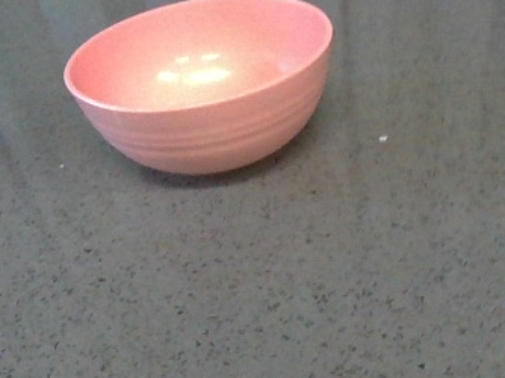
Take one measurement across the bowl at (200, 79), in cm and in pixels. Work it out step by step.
Physical size ~ 11.3 cm
Edges: (80, 107), (327, 66)
Apparent size = sqrt((327 - 80)**2 + (107 - 66)**2) = 250 px
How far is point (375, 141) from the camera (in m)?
0.315
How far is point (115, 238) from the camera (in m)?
0.282
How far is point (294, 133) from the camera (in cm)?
29.7
